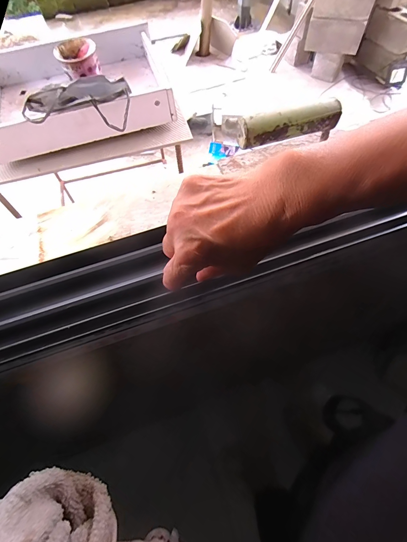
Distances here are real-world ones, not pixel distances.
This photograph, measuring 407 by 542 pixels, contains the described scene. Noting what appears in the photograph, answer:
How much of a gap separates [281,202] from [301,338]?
4.261ft

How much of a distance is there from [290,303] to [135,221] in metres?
1.121

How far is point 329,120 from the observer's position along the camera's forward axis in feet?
0.996

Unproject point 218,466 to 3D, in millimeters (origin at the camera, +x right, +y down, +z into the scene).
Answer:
(62, 818, 1164)

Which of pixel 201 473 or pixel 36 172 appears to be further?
pixel 201 473

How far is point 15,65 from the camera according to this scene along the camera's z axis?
3.284 ft

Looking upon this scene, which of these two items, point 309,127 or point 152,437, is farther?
point 152,437

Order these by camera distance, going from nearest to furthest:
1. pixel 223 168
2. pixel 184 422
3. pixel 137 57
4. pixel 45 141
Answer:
pixel 223 168 < pixel 45 141 < pixel 137 57 < pixel 184 422

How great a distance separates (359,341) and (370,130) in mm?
1287

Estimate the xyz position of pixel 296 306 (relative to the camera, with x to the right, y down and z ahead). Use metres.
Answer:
(0.442, 0.168, 1.322)

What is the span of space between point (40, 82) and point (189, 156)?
3.855 ft

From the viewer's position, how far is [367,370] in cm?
126.8

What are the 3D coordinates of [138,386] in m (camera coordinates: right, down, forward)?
(-0.284, 0.503, 1.211)

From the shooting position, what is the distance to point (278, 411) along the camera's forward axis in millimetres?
1275

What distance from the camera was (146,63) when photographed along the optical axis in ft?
3.412

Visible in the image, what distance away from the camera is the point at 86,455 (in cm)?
101.5

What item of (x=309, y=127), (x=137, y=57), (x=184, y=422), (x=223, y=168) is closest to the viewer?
(x=309, y=127)

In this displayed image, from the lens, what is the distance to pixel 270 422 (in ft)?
4.115

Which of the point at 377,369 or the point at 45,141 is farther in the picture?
the point at 377,369

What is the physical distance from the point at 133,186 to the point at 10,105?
3.082 feet

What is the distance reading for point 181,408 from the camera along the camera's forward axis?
125.1 cm

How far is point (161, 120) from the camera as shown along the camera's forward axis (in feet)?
2.891

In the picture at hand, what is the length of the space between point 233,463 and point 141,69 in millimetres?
1610
